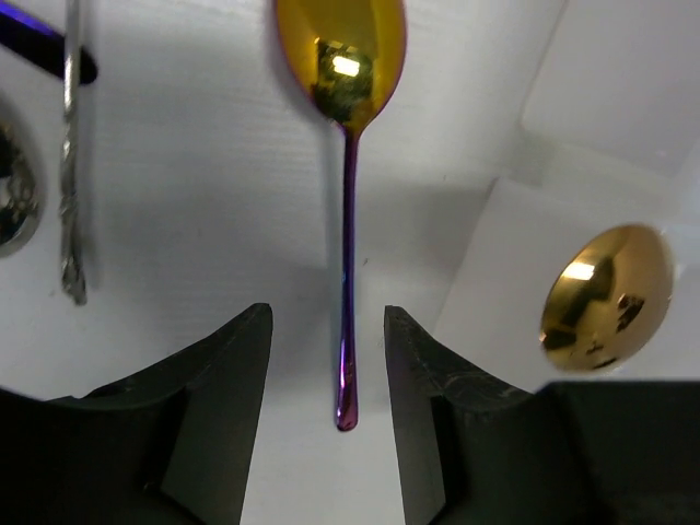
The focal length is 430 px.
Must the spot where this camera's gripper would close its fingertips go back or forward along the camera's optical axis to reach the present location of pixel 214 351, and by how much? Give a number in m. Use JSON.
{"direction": "back", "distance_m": 0.050}

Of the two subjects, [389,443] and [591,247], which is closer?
[591,247]

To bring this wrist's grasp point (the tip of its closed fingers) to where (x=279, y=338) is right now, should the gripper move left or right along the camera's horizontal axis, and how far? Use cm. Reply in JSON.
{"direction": "left", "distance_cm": 2.1}

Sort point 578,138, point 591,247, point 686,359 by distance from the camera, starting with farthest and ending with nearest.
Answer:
point 686,359 > point 578,138 > point 591,247

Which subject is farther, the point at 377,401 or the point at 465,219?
the point at 377,401

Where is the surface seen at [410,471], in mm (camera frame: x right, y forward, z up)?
(15, 95, -46)

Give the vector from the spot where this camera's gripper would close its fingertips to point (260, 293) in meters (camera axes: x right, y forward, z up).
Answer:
(-0.027, 0.022, 0.006)

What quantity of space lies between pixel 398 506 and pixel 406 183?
0.709ft

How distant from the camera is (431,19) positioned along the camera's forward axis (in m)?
0.140

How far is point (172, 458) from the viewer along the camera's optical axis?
67mm

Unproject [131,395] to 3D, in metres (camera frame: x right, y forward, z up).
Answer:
(-0.035, 0.071, -0.022)

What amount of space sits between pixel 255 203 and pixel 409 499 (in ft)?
0.345

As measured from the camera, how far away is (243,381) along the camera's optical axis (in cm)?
11.1

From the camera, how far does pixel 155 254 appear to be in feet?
0.499

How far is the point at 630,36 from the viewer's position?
0.395 ft

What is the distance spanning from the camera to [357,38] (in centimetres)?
12.4

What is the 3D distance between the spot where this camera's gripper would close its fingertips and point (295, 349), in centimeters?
4.8

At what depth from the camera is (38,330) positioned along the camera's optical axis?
154mm

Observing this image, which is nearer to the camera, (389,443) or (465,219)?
(465,219)

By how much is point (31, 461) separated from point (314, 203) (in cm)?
12.7

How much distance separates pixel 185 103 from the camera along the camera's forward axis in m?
0.132

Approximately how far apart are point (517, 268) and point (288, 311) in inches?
3.59

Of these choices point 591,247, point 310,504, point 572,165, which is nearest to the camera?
point 591,247

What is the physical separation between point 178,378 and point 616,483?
74 mm

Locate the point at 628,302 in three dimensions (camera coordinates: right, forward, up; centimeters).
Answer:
(6.9, 10.2, -0.9)

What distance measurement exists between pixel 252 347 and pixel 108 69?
3.54 inches

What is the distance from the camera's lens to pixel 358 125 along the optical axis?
13.7cm
